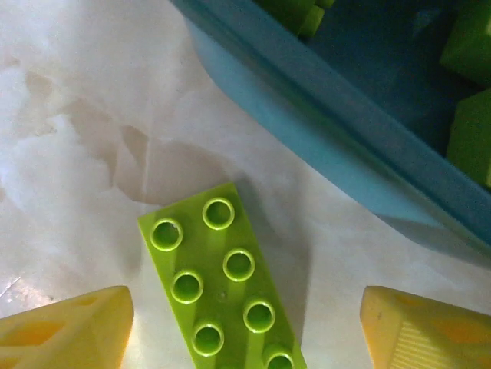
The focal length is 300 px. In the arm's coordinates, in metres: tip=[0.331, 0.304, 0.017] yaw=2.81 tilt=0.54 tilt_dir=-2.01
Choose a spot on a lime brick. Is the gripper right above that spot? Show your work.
Lime brick: pixel (200, 240)
Spot straight below the gripper: (247, 302)
Error right in the picture ≈ -0.015 m
Error up in the picture ≈ 0.019 m
Picture right, in the arm's axes = (cos(yaw), sin(yaw)) = (cos(2.81), sin(2.81)) = (-0.946, 0.326)
Picture up, in the arm's axes = (-sin(yaw), cos(yaw)) = (-0.326, -0.946)
Move = error right × picture right + error up × picture up = -0.015 × (-0.946, 0.326) + 0.019 × (-0.326, -0.946) = (0.008, -0.023) m
New position = tip + move = (0.331, 0.304) + (0.008, -0.023) = (0.339, 0.281) m
Length of the move = √(0.008² + (-0.023)²) = 0.024 m
Lined up (within 0.02 m)? 0.024 ≥ 0.02, so no
